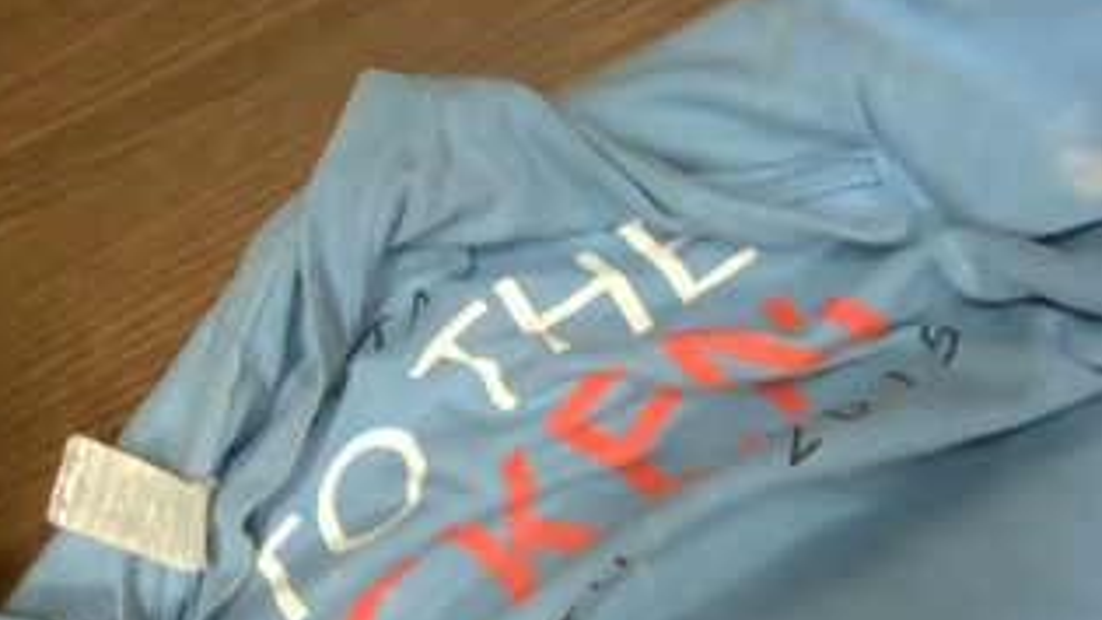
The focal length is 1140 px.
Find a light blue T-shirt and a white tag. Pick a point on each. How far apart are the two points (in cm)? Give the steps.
Light blue T-shirt: pixel (883, 408), depth ≈ 28.5 cm
White tag: pixel (127, 506), depth ≈ 31.8 cm
Offset in the image plane ≈ 20.1 cm
Depth offset = 31.8 − 28.5 = 3.3 cm
Distance = √(offset in the image plane² + depth offset²) = √(20.1² + 3.3²) = 20.4 cm
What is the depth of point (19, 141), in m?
0.356
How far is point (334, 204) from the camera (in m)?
0.324
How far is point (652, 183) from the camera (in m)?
0.303
